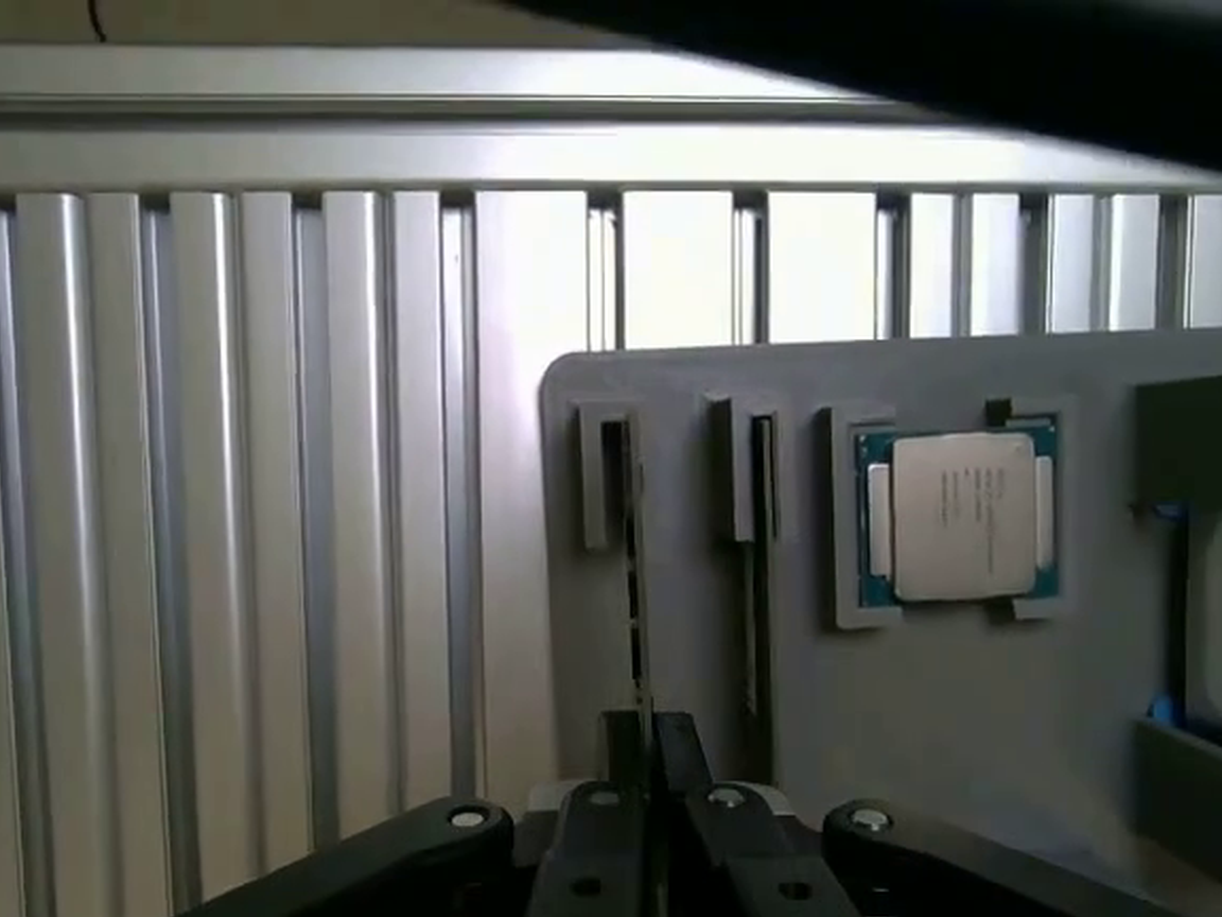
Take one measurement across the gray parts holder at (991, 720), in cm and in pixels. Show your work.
Real span ≈ 17.1 cm
Edge pixels: (554, 633), (1167, 633)
Span in the image = 1167 − 554 = 613 px
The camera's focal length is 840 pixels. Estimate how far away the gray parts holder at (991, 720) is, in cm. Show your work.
Distance from the camera = focal length × real span ÷ span in the image = 840 × 17.1 ÷ 613 = 23.4 cm
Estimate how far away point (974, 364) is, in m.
0.225
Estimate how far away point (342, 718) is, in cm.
22.9
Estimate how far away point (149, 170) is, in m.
0.222
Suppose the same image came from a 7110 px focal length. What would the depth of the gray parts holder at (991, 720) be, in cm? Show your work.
Distance from the camera = focal length × real span ÷ span in the image = 7110 × 17.1 ÷ 613 = 198.3 cm
